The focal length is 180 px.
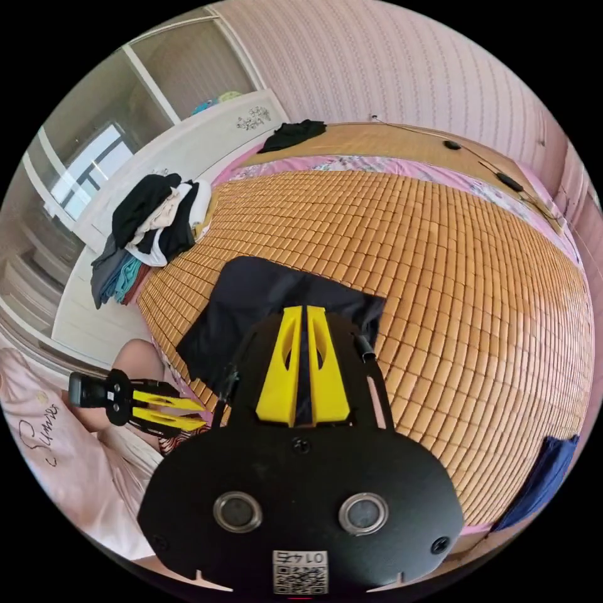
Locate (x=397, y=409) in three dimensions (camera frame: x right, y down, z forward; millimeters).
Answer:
(130, 138, 200)

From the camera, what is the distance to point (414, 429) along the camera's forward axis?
0.18 meters

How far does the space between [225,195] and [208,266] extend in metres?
0.49

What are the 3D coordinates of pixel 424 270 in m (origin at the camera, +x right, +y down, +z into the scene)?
(0.222, -0.070, 0.272)

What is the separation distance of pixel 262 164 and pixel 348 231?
2.680 feet

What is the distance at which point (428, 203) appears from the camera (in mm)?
336

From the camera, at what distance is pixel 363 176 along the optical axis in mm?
456

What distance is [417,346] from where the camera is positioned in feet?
0.74

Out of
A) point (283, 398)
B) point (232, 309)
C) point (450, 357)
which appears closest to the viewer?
point (283, 398)

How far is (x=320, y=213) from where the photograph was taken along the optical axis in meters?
0.42

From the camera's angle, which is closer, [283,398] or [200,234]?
[283,398]

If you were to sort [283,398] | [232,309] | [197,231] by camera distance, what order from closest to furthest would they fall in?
1. [283,398]
2. [232,309]
3. [197,231]

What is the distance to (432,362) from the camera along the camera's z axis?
8.22 inches

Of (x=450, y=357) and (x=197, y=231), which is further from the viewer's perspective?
(x=197, y=231)

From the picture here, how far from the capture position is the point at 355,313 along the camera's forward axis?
0.893ft

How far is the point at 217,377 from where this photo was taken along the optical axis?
30.1cm

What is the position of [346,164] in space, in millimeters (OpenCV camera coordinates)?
(165, -545, 524)

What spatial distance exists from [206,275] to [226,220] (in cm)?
24.9

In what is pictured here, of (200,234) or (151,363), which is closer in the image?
(151,363)

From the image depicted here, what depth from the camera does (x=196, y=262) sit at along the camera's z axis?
1.603ft

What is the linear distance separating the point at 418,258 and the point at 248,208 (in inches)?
21.50

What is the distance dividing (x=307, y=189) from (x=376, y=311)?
1.525 feet

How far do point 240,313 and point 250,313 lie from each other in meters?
0.03
